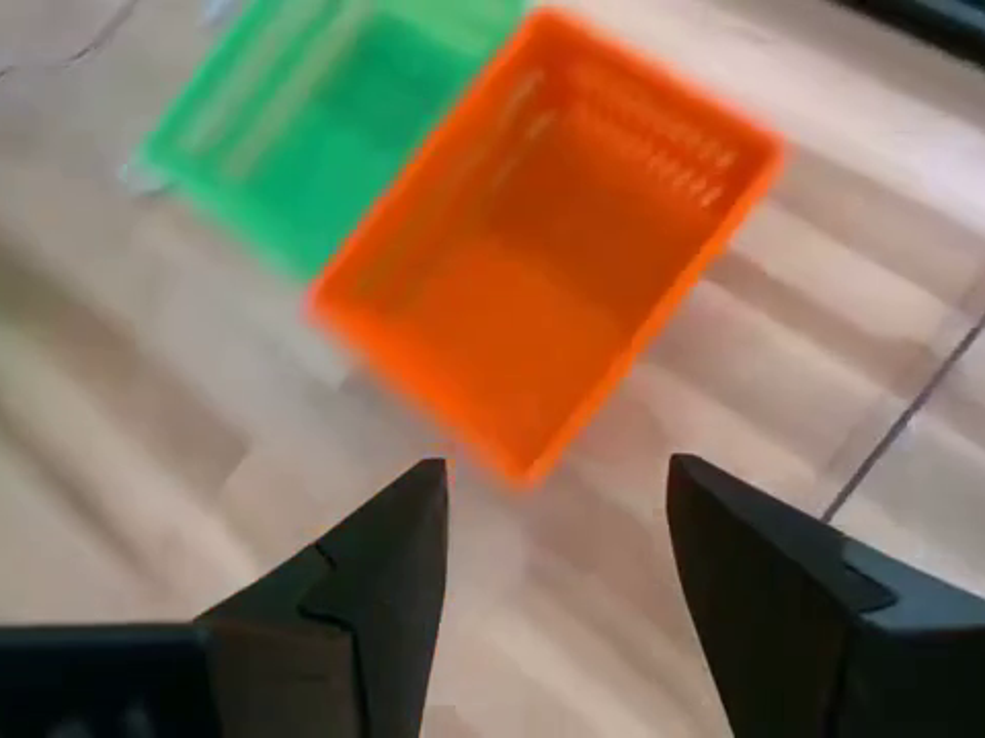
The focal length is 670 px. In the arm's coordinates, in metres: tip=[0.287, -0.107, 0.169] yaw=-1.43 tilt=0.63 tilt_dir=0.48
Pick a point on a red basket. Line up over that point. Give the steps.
Red basket: at (538, 267)
Where the gripper would land: (629, 508)
Gap right in the picture ≈ -0.036 m
Gap up in the picture ≈ 0.108 m
Picture right, in the arm's axes = (cos(yaw), sin(yaw)) = (cos(-1.43), sin(-1.43)) = (0.140, -0.990)
Picture up, in the arm's axes = (-sin(yaw), cos(yaw)) = (0.990, 0.140)
Move = gap right * picture right + gap up * picture up = -0.036 * (0.140, -0.990) + 0.108 * (0.990, 0.140) = (0.102, 0.051) m
Goal = tip + move = (0.287, -0.107) + (0.102, 0.051) = (0.389, -0.056) m
Distance to move = sqrt(0.102^2 + 0.051^2) = 0.114 m
Lined up before the move (within 0.02 m)? 0.114 >= 0.02, so no
